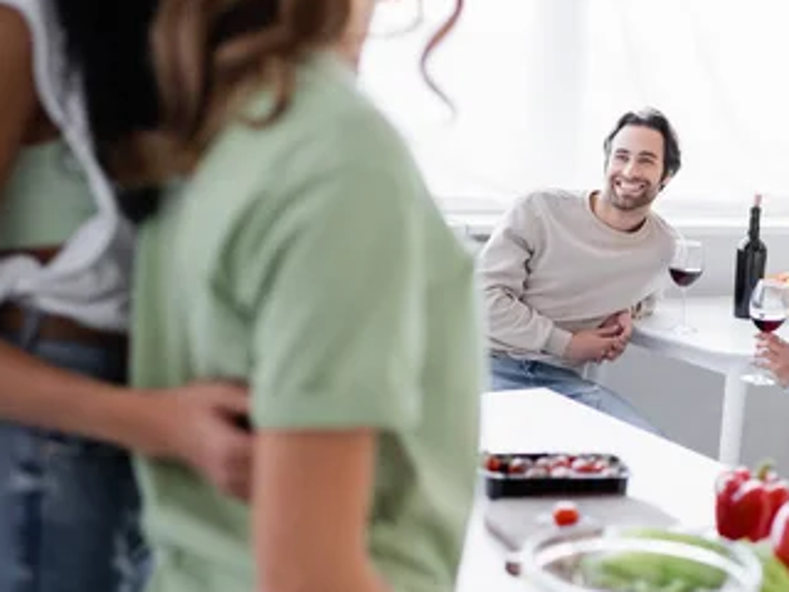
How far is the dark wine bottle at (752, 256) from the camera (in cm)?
350.6
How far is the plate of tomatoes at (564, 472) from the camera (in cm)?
161.5
